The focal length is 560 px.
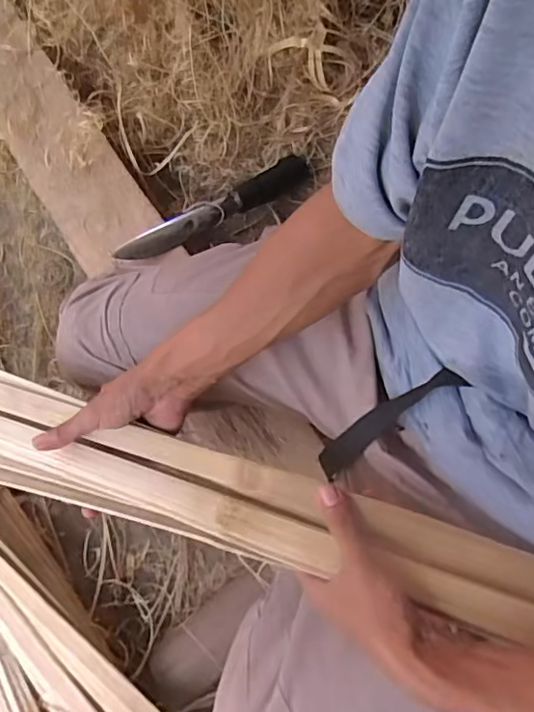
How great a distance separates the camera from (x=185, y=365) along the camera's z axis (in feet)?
1.62

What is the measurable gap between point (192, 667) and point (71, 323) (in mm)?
413

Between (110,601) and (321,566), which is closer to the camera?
(321,566)

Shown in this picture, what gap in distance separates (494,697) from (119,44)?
33.62 inches

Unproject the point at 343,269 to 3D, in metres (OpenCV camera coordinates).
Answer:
(0.056, -0.067, 0.420)

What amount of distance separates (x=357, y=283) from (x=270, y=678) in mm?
360

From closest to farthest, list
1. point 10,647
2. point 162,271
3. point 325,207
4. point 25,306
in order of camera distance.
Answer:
1. point 325,207
2. point 162,271
3. point 10,647
4. point 25,306

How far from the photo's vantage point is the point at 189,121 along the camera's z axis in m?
0.80

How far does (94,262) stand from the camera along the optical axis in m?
0.73

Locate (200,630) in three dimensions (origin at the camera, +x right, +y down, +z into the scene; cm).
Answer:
(-8.0, 30.6, 71.7)

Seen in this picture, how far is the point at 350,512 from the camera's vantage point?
485 mm

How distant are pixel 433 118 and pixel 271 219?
0.56 metres

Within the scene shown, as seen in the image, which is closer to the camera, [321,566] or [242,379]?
[321,566]

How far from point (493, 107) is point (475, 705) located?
0.35m

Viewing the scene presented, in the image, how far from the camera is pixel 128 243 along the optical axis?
28.03 inches

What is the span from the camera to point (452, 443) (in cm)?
45.6

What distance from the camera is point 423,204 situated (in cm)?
30.7

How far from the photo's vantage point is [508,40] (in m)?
0.22

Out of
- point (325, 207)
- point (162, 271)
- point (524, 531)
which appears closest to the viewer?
point (325, 207)

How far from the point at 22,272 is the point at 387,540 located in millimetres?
613

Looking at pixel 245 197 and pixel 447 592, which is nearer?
pixel 447 592

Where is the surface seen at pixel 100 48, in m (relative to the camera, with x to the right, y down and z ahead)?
(-0.252, -0.466, 0.770)

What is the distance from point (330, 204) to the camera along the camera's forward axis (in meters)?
0.40
